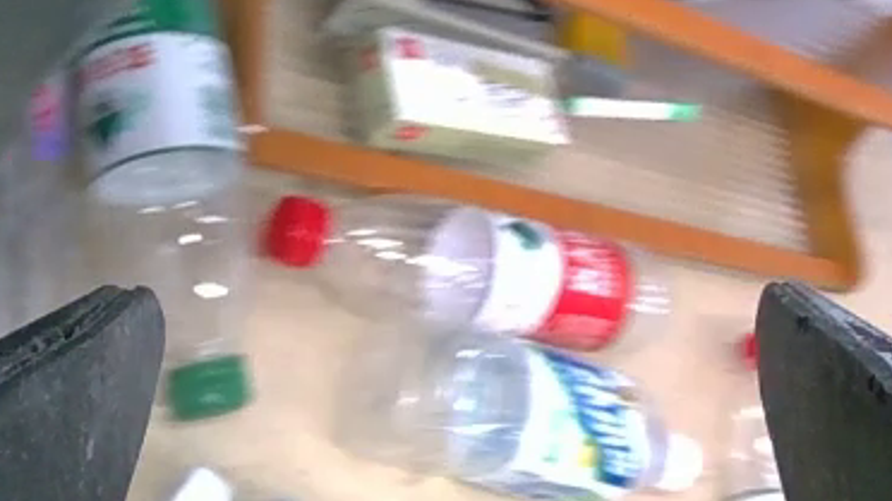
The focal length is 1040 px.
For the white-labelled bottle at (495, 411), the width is 0.069 meters.
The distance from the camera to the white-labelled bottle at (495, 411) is 0.455 meters.
